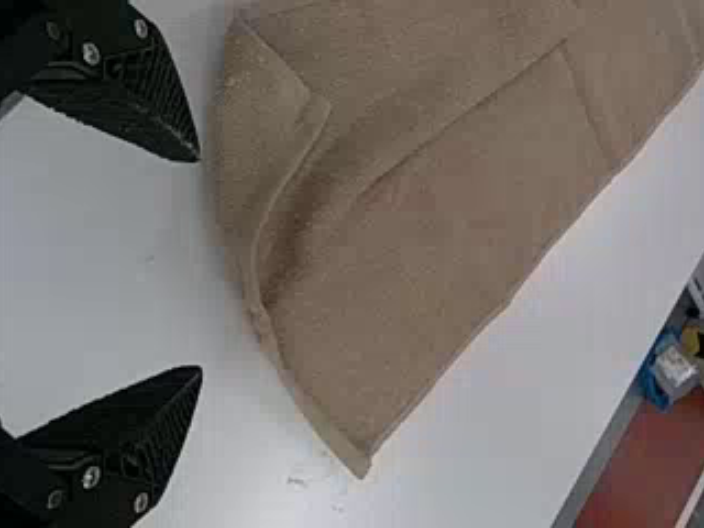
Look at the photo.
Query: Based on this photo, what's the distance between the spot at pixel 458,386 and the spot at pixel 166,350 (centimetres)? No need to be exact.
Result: 25 cm
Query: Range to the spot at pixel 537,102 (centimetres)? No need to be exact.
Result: 42 cm
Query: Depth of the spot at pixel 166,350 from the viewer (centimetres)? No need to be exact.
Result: 31 cm
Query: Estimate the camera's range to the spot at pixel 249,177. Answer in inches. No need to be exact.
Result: 12 in
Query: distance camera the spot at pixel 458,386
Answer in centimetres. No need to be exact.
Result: 42 cm
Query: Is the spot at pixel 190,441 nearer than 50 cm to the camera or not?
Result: yes
